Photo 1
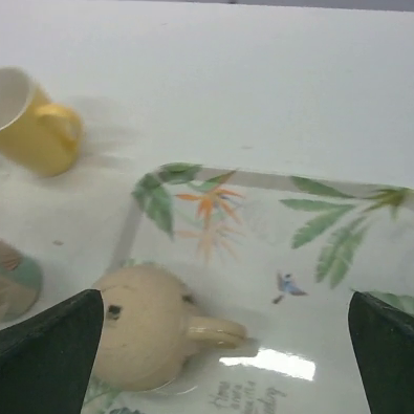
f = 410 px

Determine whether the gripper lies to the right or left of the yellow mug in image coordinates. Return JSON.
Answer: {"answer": "right"}
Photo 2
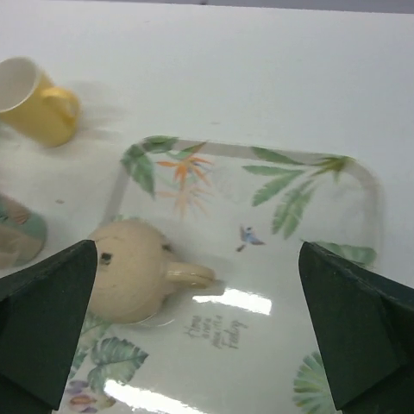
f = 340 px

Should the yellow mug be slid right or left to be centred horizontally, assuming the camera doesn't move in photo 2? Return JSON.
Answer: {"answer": "right"}
